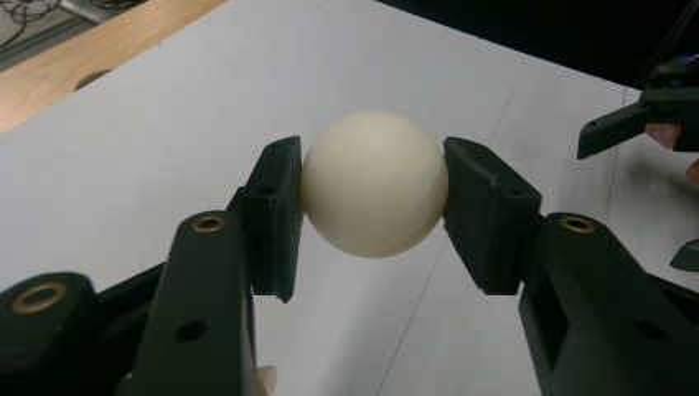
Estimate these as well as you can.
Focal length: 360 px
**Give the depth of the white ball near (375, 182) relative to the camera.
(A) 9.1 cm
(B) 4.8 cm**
A

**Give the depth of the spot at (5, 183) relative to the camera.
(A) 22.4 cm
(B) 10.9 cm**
A

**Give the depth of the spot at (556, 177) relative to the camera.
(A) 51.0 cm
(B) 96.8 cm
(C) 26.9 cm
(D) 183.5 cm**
C

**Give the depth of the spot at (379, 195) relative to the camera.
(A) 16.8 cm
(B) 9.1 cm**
B

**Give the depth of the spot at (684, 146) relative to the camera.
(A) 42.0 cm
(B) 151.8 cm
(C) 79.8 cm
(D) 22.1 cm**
D

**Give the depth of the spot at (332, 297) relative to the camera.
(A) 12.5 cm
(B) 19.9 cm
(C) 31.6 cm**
B

